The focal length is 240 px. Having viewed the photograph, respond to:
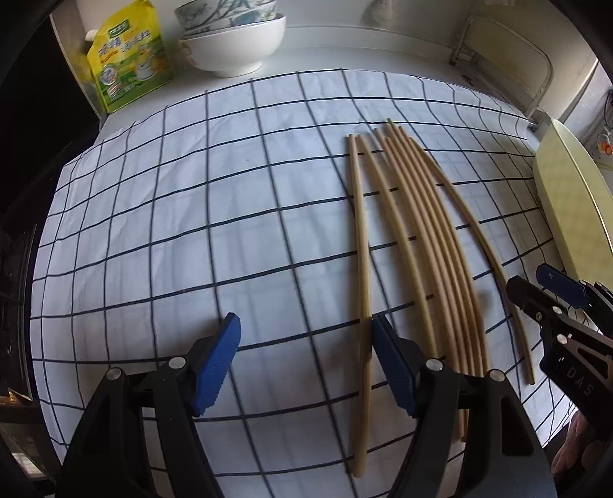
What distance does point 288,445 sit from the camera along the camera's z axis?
96 mm

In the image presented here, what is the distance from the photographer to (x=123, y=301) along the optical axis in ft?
0.402

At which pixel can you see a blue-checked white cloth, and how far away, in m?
[192, 230], 0.141 m

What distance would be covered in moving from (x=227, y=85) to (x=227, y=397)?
0.264 metres

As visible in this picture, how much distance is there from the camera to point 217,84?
0.725ft

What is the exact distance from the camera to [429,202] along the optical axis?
0.147 meters

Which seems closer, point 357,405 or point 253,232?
point 357,405

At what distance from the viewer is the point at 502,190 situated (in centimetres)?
16.4

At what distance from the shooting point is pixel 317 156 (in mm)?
165

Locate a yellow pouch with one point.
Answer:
(130,61)

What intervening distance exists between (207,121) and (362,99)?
0.499 feet

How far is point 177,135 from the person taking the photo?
0.568 feet

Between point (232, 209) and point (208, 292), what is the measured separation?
0.184 ft

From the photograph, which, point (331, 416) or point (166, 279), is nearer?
point (331, 416)

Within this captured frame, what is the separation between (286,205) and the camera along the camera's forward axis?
0.148m

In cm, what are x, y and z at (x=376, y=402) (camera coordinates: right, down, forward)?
(3.8, 7.9, 10.6)

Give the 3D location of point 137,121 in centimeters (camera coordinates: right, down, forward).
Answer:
(-18.7, -15.0, 17.8)

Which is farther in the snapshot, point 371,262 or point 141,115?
point 141,115

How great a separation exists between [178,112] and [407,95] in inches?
9.53
